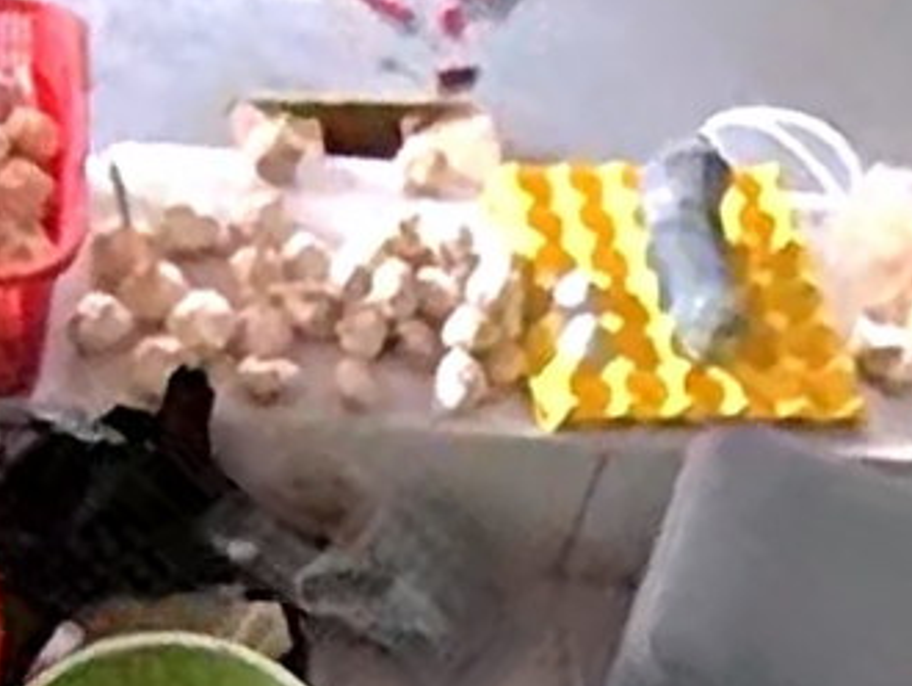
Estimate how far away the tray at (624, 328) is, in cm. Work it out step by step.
Edges: (522, 376), (858, 376)
True size ≈ 29.1 cm
Size in the image = 858 - 522 = 336 px
Focal length ≈ 2000 px
Depth = focal length · true size / size in the image = 2000 · 29.1 / 336 = 173.2 cm
